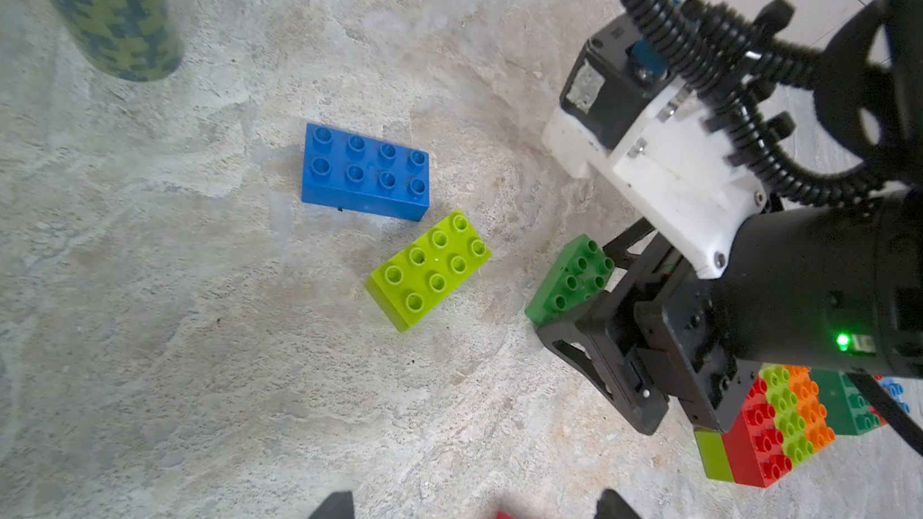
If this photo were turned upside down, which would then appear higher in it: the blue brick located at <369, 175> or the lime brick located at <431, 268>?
the lime brick
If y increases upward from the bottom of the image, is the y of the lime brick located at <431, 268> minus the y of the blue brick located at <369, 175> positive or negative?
negative
